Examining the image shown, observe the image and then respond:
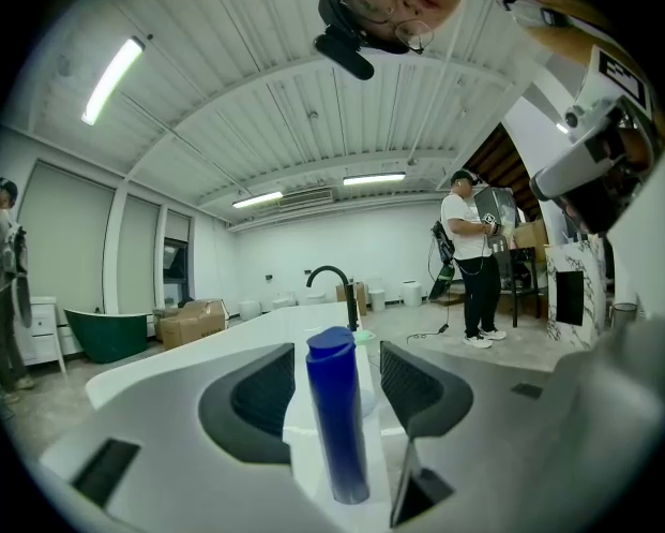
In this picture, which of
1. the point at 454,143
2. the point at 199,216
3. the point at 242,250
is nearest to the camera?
the point at 454,143

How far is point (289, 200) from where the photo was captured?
11.433 ft

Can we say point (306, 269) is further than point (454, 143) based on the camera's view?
Yes

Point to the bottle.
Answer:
[337,411]

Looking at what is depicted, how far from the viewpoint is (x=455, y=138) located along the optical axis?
192.3 cm

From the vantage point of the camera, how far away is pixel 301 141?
208.3 centimetres

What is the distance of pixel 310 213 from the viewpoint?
3914 millimetres

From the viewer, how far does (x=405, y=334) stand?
1.873 m

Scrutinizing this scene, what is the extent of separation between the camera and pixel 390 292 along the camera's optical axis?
12.487 ft

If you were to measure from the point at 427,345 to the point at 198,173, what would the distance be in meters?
4.328

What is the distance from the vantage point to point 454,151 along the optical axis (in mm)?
2191

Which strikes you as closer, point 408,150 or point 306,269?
point 408,150

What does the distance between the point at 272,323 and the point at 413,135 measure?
325.4 cm

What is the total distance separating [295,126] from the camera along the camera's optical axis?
1.786 m

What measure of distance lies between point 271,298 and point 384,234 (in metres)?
3.446

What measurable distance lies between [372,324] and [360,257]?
186.1 centimetres

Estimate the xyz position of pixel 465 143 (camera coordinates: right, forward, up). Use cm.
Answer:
(228.4, 186.8, 215.1)

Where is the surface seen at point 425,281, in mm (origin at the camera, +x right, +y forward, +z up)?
(2344, 3693, -380)
